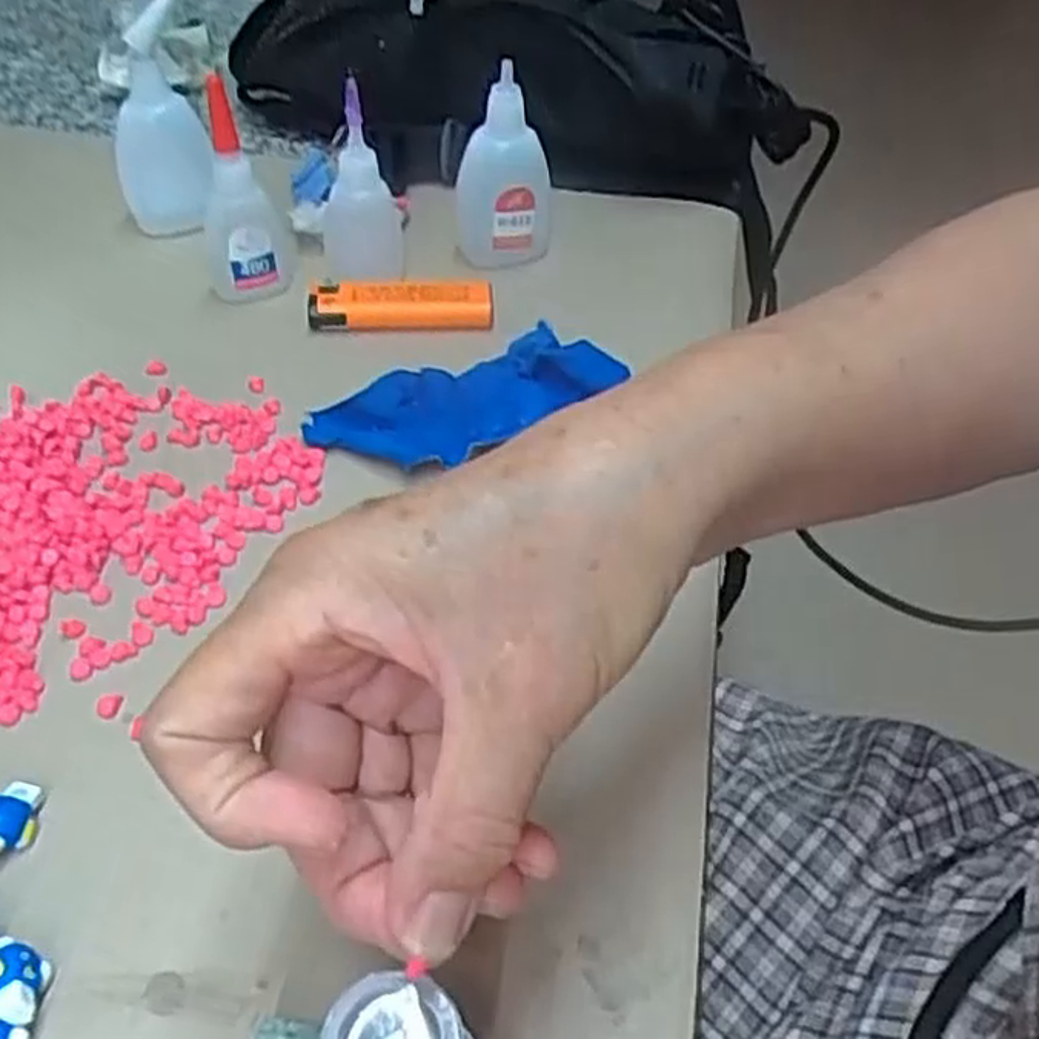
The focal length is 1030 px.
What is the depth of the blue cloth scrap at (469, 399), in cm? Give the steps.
Opposite edges: (324, 449), (610, 354)
Real size ≈ 11.7 cm
Apparent size = √((610 − 324)² + (449 − 354)²) = 301 px
Distance = focal length × real size / apparent size = 1030 × 11.7 / 301 = 40.0 cm
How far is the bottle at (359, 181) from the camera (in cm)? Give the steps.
Opposite edges: (350, 76), (366, 280)
Real size ≈ 9.0 cm
Apparent size = √((366 − 350)² + (280 − 76)²) = 205 px
Distance = focal length × real size / apparent size = 1030 × 9.0 / 205 = 45.2 cm
